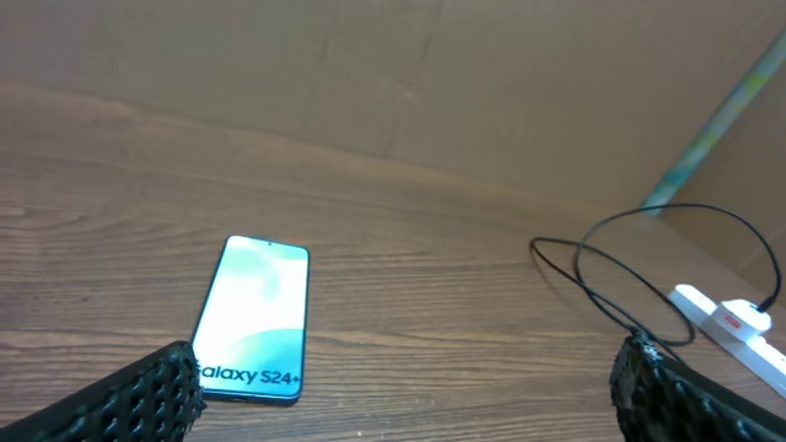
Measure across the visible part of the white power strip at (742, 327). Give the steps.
True size ≈ 6.1 cm
Opposite edges: (725, 348), (756, 311)
Apparent size = √((756 - 725)² + (348 - 311)²) = 48 px
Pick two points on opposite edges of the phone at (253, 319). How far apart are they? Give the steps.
True size ≈ 7.2 cm
Opposite edges: (201, 315), (305, 323)
Apparent size = √((305 - 201)² + (323 - 315)²) = 104 px
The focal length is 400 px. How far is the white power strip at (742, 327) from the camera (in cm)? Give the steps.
Depth = focal length · true size / apparent size = 400 · 6.1 / 48 = 50.8 cm
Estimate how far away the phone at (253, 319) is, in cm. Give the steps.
Depth = focal length · true size / apparent size = 400 · 7.2 / 104 = 27.7 cm
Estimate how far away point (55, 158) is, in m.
0.369
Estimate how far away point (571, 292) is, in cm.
50.7
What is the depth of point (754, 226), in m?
0.816
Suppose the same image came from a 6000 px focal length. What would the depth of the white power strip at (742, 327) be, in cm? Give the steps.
Depth = focal length · true size / apparent size = 6000 · 6.1 / 48 = 762.5 cm
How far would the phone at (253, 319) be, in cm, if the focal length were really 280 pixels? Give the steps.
Depth = focal length · true size / apparent size = 280 · 7.2 / 104 = 19.4 cm
